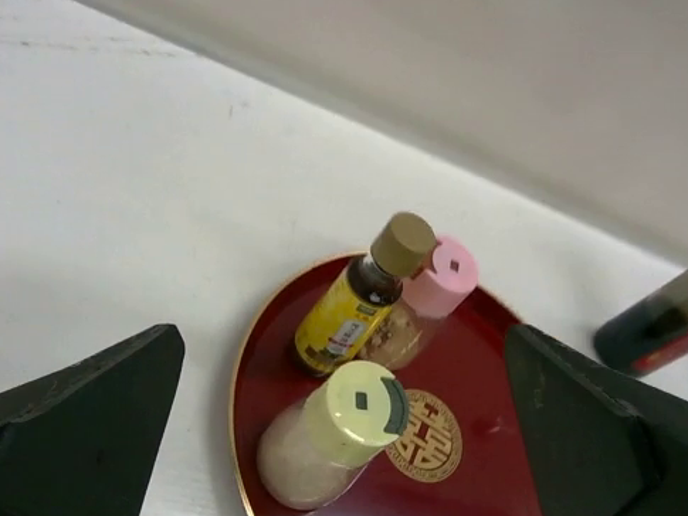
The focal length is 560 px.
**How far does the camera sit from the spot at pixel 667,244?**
I'd say 73.0 centimeters.

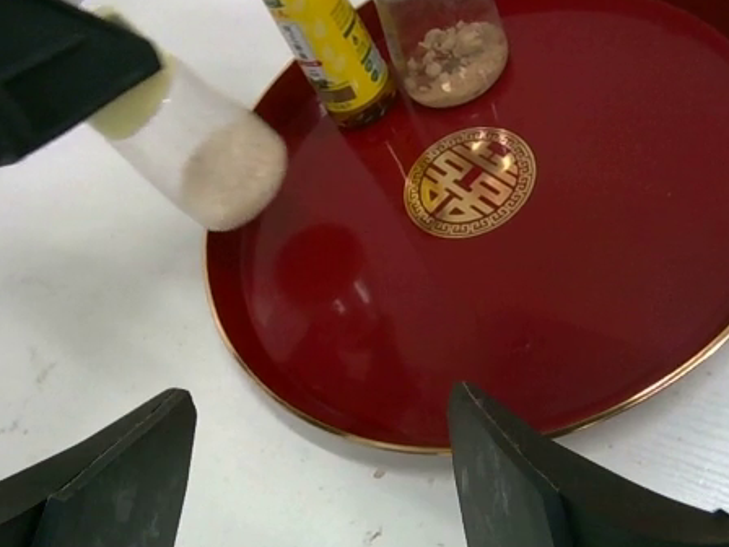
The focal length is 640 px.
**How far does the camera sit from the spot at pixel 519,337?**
I'd say 28.7 centimeters.

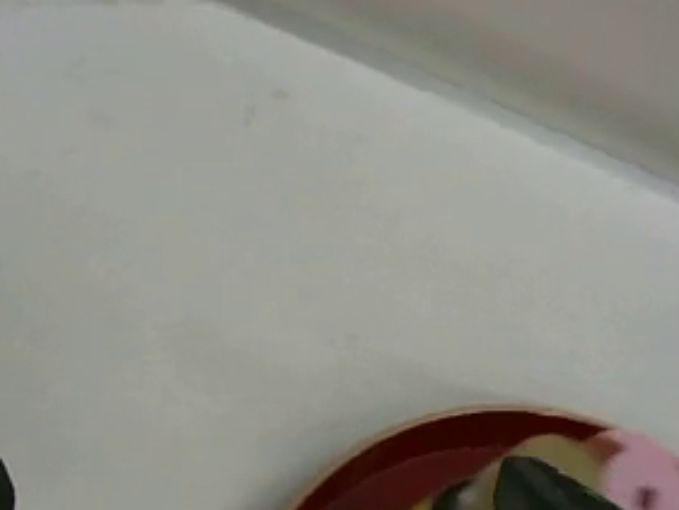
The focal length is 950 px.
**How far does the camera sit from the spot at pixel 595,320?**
I'd say 50.0 centimeters.

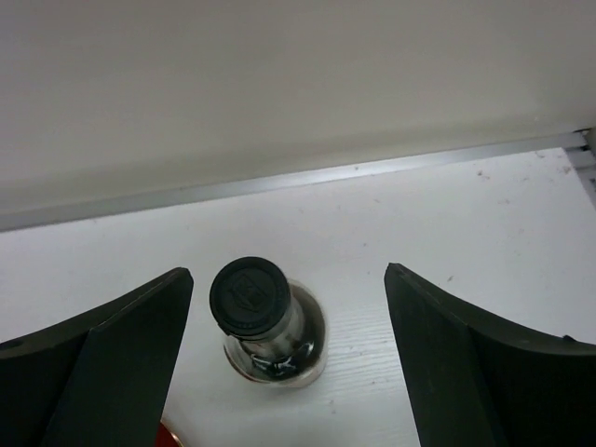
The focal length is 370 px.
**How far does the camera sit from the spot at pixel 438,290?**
I'd say 11.2 centimeters.

